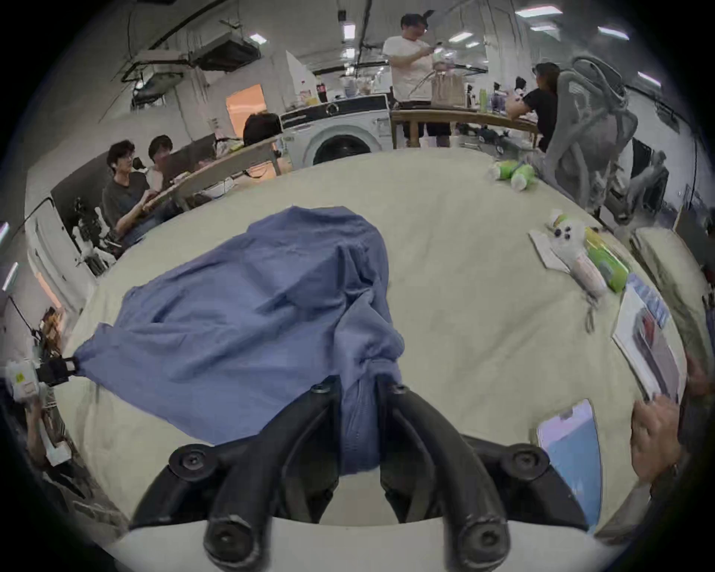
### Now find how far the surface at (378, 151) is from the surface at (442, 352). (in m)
Around 1.189 meters.

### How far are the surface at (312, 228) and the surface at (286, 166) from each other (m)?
Around 1.149 meters.

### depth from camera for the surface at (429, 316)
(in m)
Around 0.195 meters.

